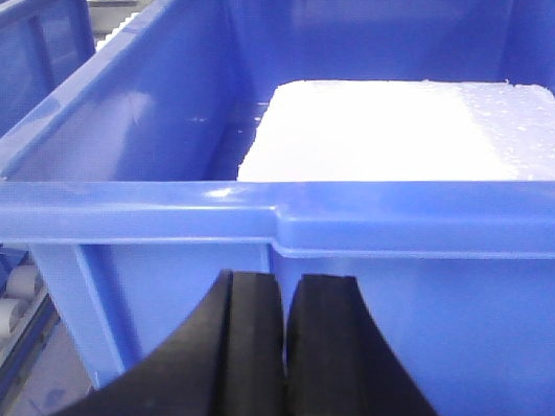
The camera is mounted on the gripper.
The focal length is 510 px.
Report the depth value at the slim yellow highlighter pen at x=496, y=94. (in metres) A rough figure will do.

Not visible

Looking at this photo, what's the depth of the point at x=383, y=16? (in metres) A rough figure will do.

0.57

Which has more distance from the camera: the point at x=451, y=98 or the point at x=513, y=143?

point at x=451, y=98

